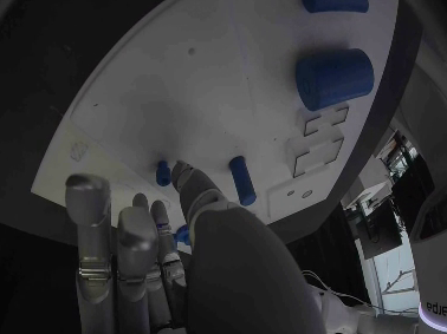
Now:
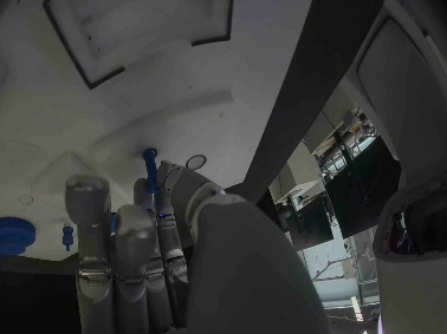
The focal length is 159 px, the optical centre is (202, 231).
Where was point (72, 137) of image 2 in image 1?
[264, 186]
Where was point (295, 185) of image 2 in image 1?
[363, 190]
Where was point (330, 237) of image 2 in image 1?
[398, 243]
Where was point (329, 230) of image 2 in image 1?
[398, 235]
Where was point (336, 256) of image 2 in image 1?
[407, 266]
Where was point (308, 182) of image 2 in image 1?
[375, 185]
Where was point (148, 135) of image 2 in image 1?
[293, 185]
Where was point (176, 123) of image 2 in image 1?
[305, 180]
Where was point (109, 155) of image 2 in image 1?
[274, 193]
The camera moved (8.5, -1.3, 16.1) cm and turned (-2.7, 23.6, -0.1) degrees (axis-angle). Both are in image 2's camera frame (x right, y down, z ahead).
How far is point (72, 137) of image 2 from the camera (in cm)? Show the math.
In image 1: (264, 186)
Lens distortion: too large to triangulate
Depth ~ 8.1 cm
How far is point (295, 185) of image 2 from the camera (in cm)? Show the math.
In image 1: (363, 190)
Lens distortion: too large to triangulate
Depth ~ 132.2 cm
